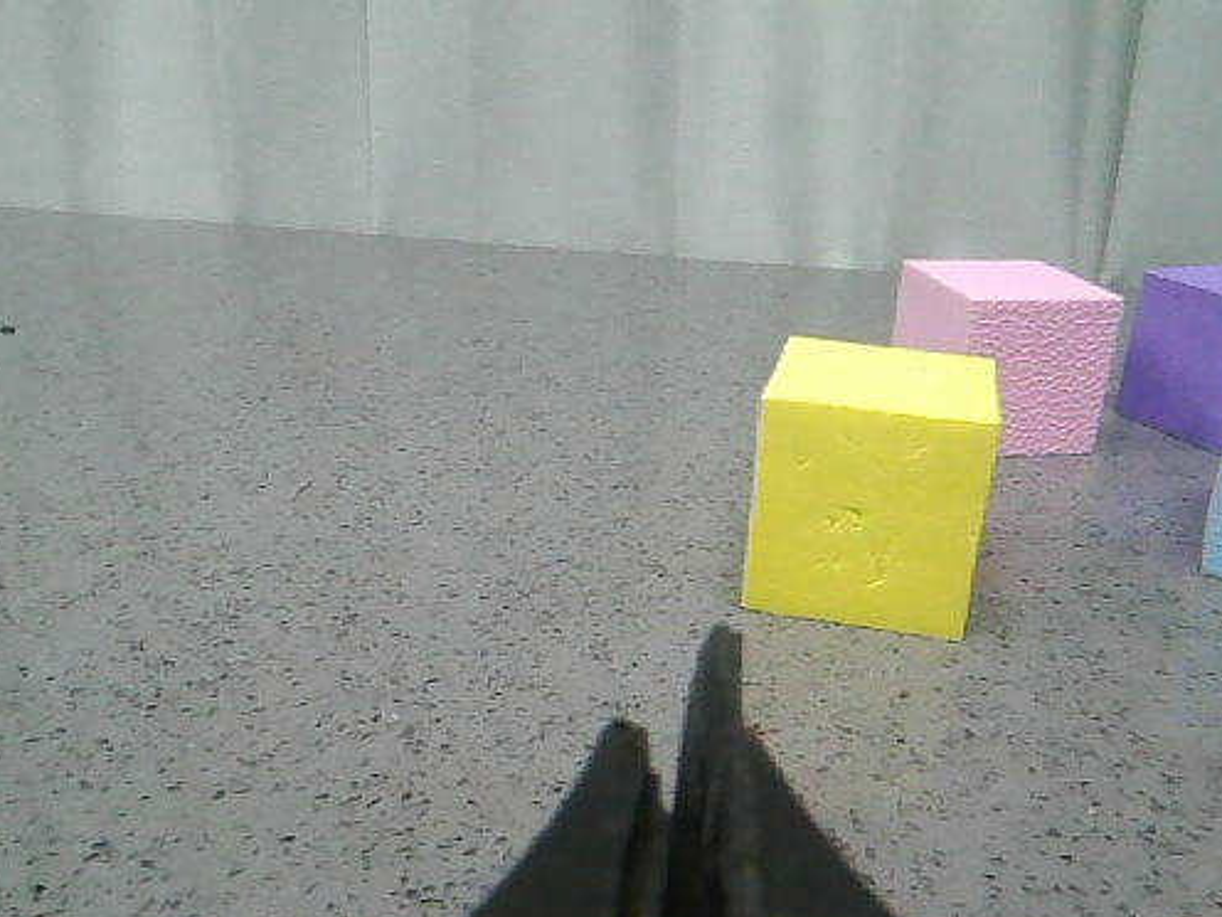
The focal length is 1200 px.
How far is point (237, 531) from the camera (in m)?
0.36
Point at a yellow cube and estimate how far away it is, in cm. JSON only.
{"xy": [878, 432], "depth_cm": 30.6}
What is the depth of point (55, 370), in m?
0.48
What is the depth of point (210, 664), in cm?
29.3
